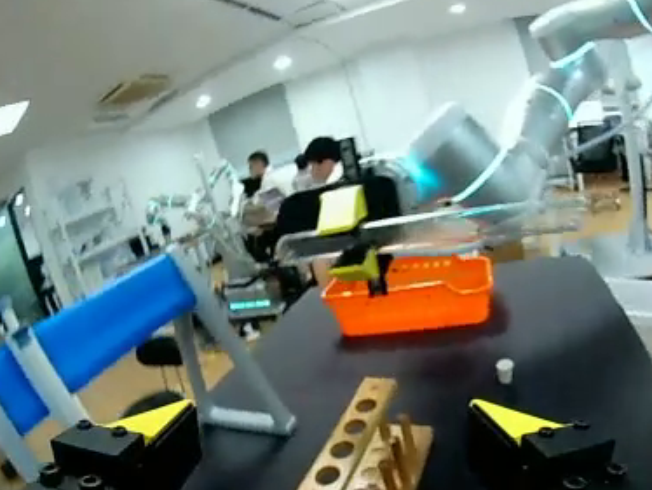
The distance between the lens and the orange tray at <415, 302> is 58.6 cm.
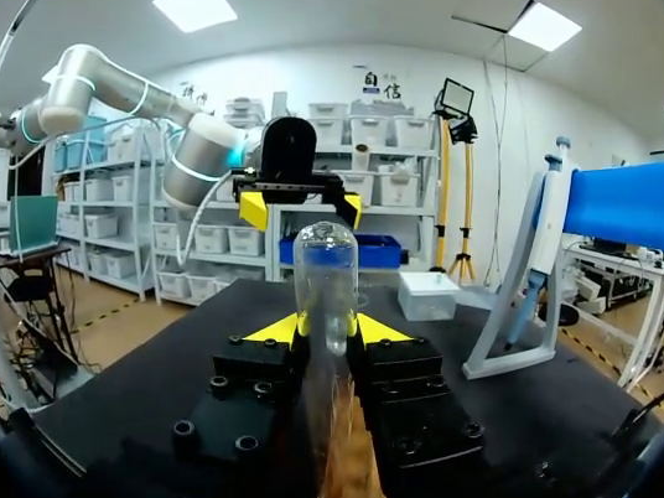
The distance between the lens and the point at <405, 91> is 206.7 cm.
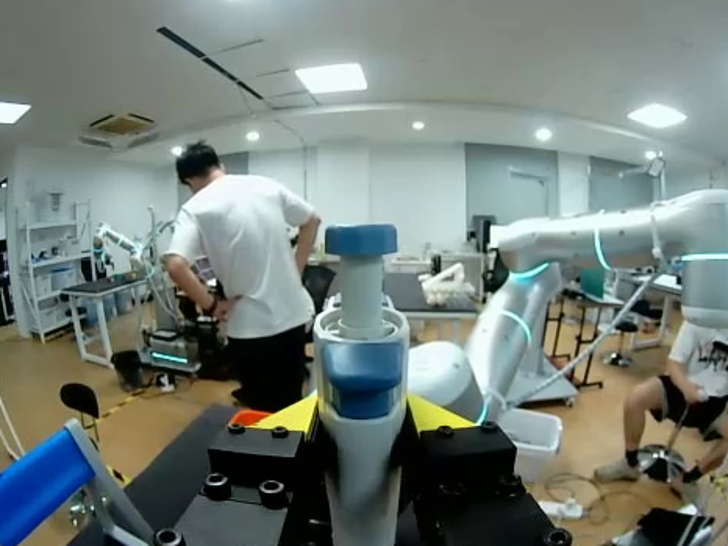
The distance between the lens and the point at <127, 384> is 205.9 cm.
